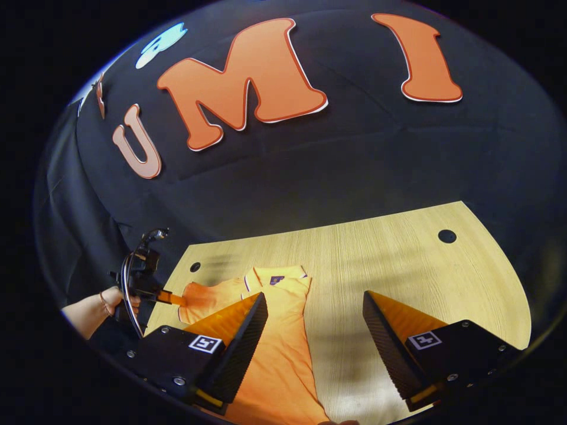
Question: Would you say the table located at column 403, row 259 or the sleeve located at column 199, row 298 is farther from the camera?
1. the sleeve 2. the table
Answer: 1.

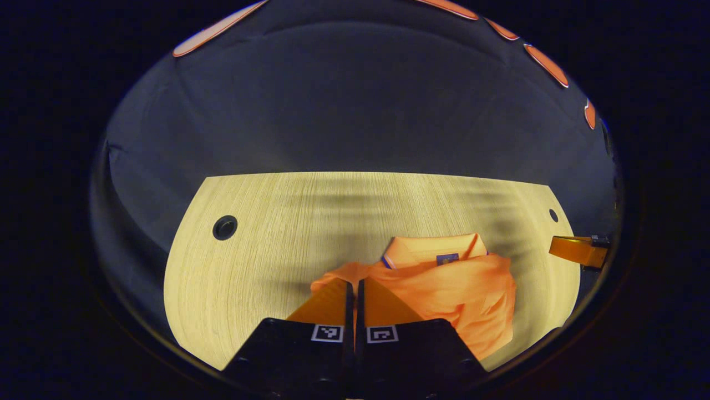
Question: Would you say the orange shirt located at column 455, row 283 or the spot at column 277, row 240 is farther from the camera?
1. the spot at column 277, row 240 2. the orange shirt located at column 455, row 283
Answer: 1.

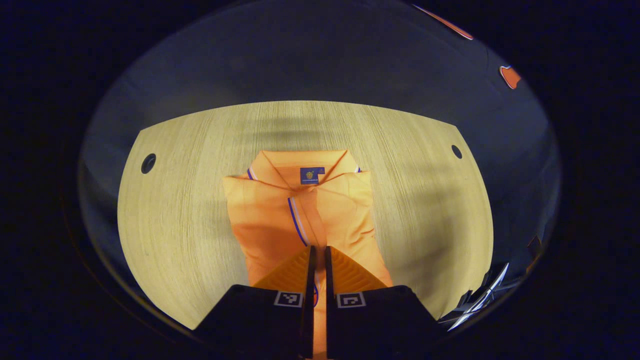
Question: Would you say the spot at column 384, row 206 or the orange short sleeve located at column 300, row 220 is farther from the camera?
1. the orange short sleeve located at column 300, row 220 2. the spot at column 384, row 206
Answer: 2.

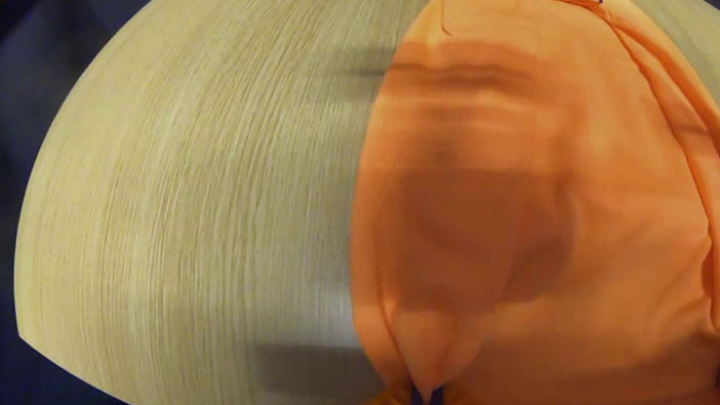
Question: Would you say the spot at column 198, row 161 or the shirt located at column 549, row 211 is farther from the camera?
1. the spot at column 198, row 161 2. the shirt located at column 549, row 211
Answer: 1.

